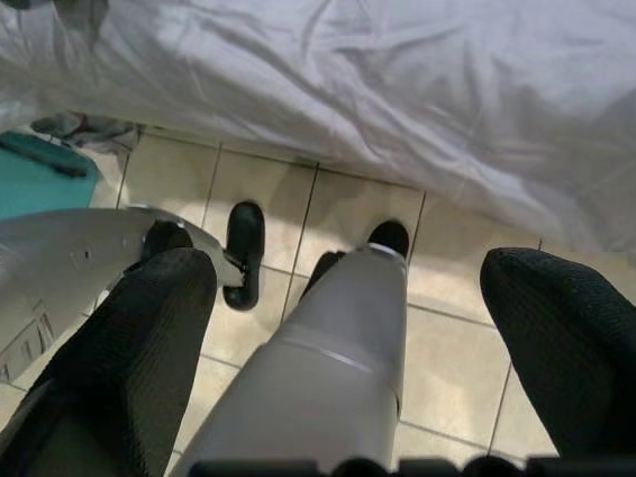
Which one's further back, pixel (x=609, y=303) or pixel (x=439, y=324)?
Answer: pixel (x=439, y=324)
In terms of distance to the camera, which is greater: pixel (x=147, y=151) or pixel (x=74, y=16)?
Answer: pixel (x=147, y=151)
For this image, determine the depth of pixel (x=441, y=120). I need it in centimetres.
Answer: ~30.7 centimetres
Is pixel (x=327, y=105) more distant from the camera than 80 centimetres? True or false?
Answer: false
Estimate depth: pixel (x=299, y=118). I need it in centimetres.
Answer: ~33.3 centimetres
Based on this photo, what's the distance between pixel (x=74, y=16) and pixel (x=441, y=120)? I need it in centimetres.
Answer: ~28.9 centimetres
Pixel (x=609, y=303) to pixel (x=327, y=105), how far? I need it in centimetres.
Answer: ~27.1 centimetres
